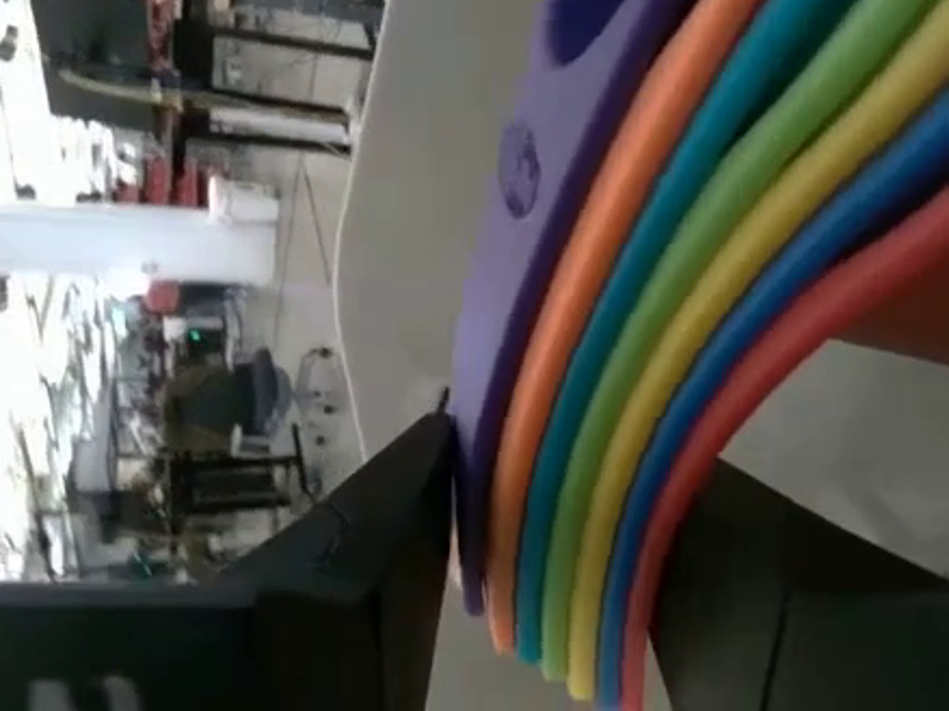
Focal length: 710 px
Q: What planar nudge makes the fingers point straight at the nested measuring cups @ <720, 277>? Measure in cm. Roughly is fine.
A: right 1 / up 4
